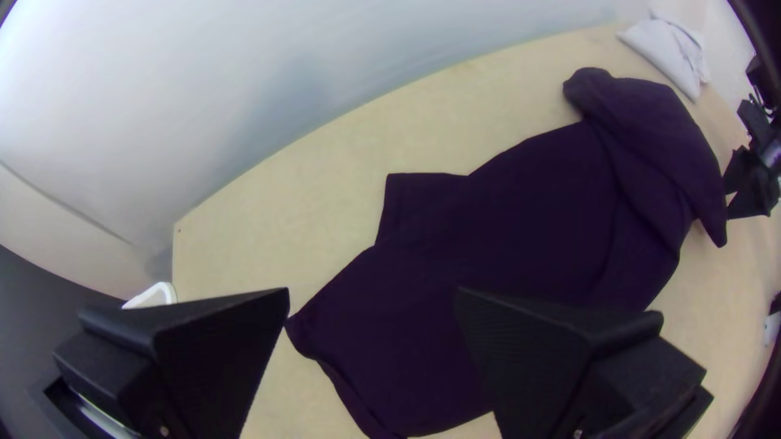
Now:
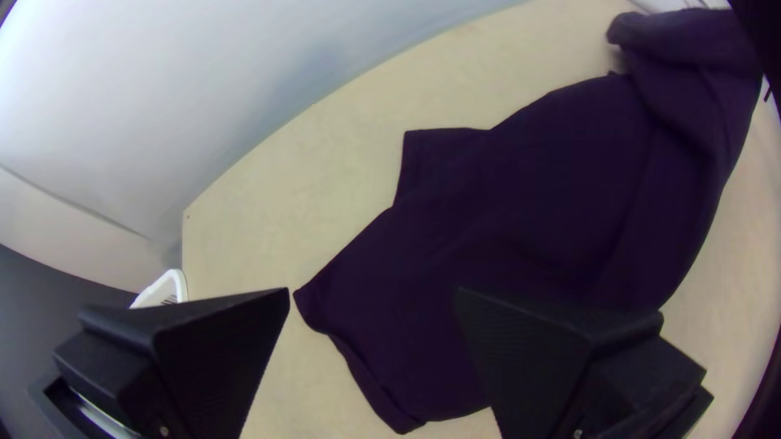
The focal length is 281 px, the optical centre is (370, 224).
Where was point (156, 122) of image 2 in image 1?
[152, 133]
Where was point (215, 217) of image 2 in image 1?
[207, 235]
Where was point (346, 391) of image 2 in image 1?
[335, 408]
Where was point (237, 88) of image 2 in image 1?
[234, 106]
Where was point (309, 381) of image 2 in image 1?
[300, 398]
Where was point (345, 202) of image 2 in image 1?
[338, 233]
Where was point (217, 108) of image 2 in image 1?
[213, 125]
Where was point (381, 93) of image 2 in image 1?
[377, 127]
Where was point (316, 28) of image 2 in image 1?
[316, 53]
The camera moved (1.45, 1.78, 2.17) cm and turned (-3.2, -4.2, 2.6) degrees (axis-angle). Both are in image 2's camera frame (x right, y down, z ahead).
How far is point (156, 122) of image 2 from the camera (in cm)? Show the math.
Match in image 1: (152, 133)
Lens distortion: too large to triangulate
Estimated depth ~ 41.4 cm
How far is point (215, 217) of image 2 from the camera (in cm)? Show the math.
Match in image 1: (207, 235)
Lens distortion: too large to triangulate
Estimated depth ~ 41.5 cm
